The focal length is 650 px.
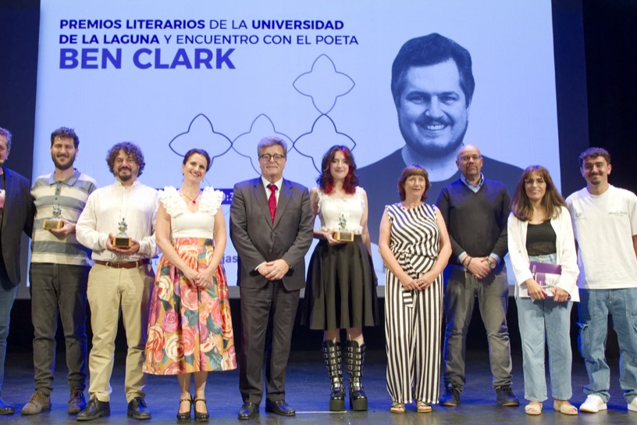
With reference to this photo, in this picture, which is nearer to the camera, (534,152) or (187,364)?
(187,364)

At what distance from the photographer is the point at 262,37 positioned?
500cm

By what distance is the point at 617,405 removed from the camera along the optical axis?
138 inches

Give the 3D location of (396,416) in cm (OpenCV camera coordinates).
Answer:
(37, 97, 315)

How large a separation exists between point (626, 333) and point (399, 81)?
2.46 m

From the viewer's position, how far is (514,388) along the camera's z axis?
4.10 m

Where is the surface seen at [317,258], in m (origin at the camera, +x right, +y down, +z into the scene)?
(-0.01, 0.24, 3.34)

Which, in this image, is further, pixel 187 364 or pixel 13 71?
pixel 13 71

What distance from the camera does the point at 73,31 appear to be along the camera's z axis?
16.1 ft

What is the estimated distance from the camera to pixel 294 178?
15.9 ft

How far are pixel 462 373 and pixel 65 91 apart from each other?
136 inches

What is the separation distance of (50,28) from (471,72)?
3.27 metres

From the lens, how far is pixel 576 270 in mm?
3322

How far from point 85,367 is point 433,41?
3.46 meters

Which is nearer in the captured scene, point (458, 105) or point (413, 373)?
point (413, 373)

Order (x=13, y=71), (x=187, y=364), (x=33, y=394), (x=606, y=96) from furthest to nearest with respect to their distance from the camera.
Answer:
(x=606, y=96) > (x=13, y=71) > (x=33, y=394) > (x=187, y=364)

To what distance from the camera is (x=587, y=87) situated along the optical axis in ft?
18.8

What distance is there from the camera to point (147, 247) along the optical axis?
3.09 meters

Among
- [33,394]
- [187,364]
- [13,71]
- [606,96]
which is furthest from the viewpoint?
[606,96]

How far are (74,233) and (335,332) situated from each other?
142 cm

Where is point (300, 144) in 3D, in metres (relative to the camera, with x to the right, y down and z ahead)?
(-0.14, -0.51, 4.88)

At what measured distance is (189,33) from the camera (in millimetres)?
4946

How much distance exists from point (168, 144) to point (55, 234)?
173cm
